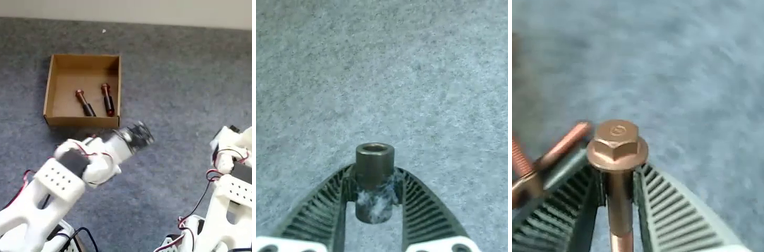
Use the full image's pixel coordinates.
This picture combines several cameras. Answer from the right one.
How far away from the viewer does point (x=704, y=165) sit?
It's roughly 18.3 centimetres from the lens.

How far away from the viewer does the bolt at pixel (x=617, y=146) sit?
It's roughly 11.0 centimetres from the lens.

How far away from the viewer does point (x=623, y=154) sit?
It's roughly 11.3 centimetres from the lens.

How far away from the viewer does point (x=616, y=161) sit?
It's roughly 11.3 centimetres from the lens.

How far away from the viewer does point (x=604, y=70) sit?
It's roughly 18.4 centimetres from the lens.

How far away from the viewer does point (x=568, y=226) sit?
It's roughly 9.4 centimetres from the lens.

